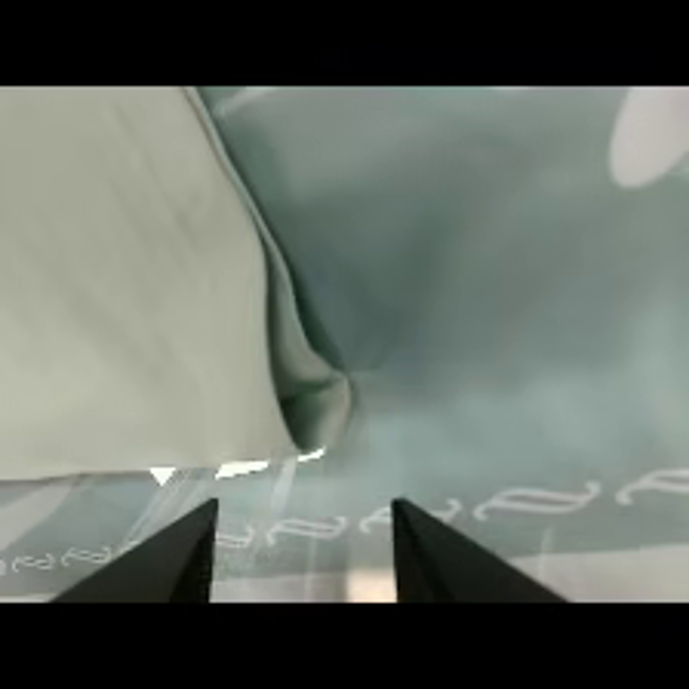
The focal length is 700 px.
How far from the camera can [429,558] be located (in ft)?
0.520

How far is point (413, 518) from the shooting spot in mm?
179

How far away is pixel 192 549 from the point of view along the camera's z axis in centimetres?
16.0

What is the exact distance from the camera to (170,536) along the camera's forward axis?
0.539 feet

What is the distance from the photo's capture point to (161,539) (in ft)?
0.533

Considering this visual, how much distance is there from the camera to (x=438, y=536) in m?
0.166
